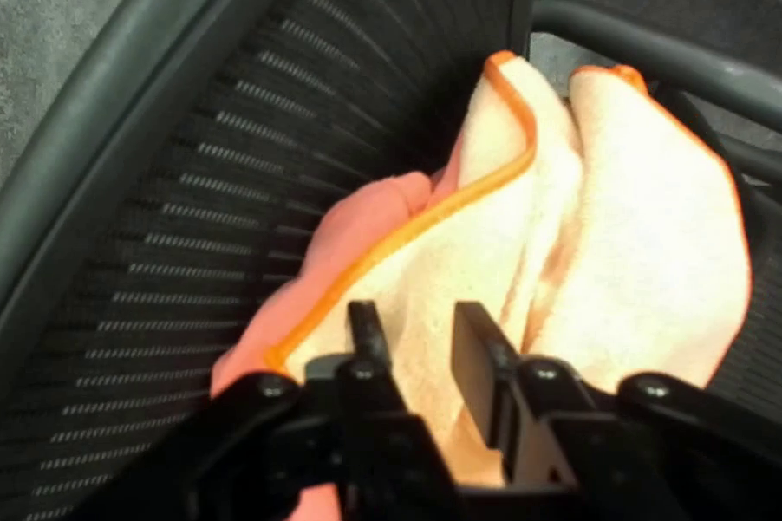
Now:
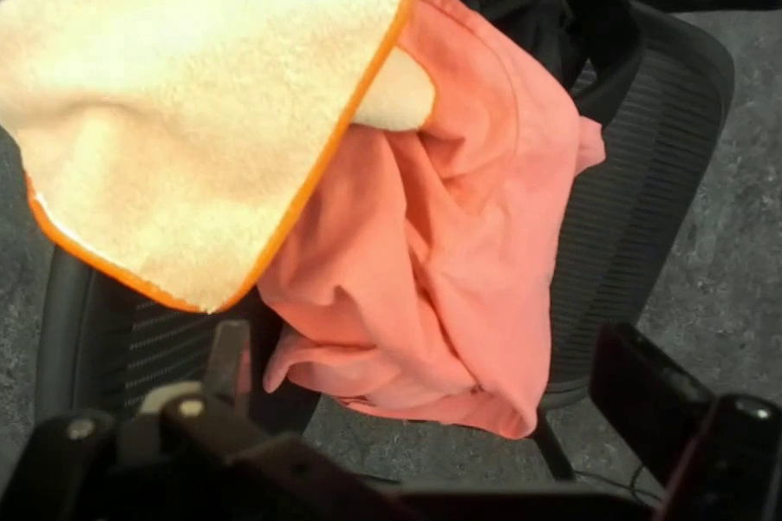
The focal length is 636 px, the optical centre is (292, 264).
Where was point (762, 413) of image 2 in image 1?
on the gripper
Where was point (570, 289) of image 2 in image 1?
hidden
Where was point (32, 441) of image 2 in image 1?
on the gripper
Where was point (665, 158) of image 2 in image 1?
[768, 372]
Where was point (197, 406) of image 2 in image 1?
on the gripper
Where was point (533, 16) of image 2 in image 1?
hidden
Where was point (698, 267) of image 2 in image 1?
out of view
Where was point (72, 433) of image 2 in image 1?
on the gripper
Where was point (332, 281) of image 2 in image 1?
hidden
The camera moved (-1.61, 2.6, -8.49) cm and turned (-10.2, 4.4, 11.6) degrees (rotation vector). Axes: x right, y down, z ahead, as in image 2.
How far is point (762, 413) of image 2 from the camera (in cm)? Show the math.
Match in image 1: it moves with the camera, so can't triangulate
Depth ≈ 11.2 cm
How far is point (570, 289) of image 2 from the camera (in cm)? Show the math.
Match in image 1: hidden, so can't triangulate
Depth ≈ 84.6 cm
